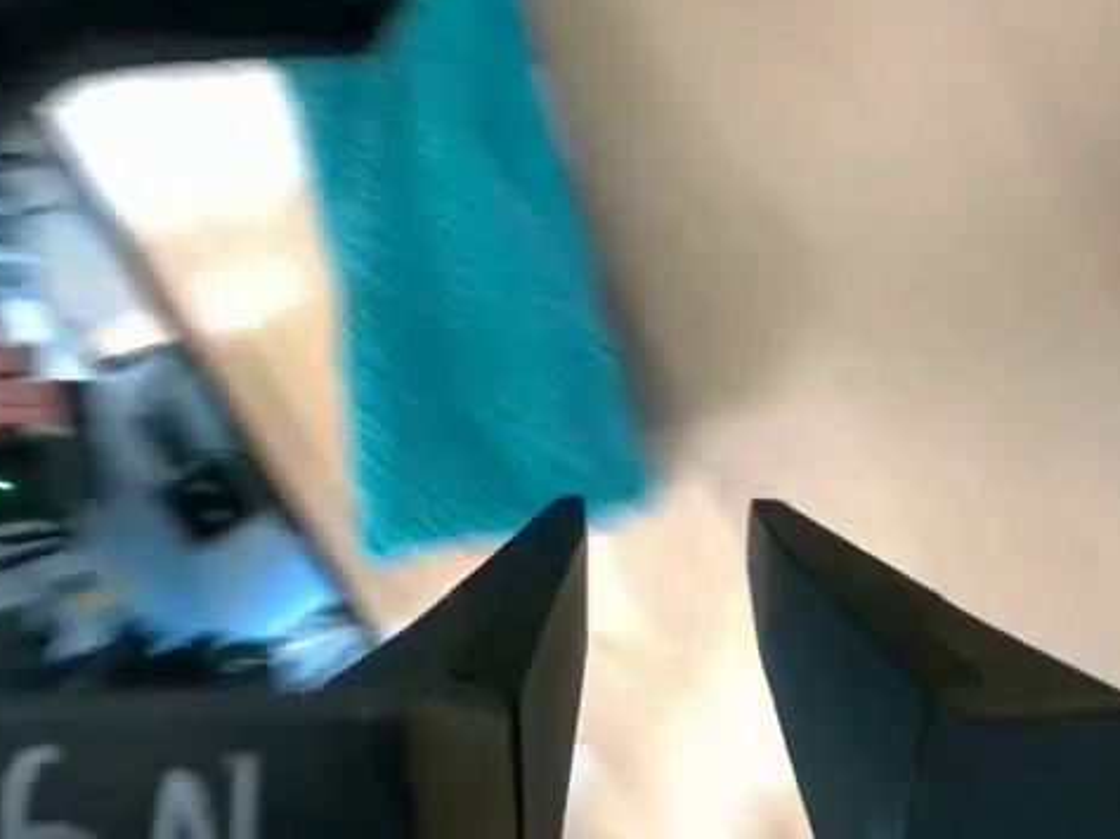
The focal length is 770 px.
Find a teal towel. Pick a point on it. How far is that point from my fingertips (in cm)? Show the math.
Where the fingertips would meet: pixel (680, 545), depth ≈ 10.9 cm
Teal towel: pixel (495, 428), depth ≈ 16.2 cm
Forward = object depth − fingertip depth = 16.2 − 10.9 = 5.3 cm
Right of the fingertips ≈ -3.4 cm
Down from the fingertips ≈ -1.5 cm
Straight-line distance = √(forward² + right² + down²) = √(5.3² + (-3.4)² + (-1.5)²) = 6.5 cm
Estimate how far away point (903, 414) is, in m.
0.13
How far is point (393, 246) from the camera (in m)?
0.16
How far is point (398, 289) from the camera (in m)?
0.16
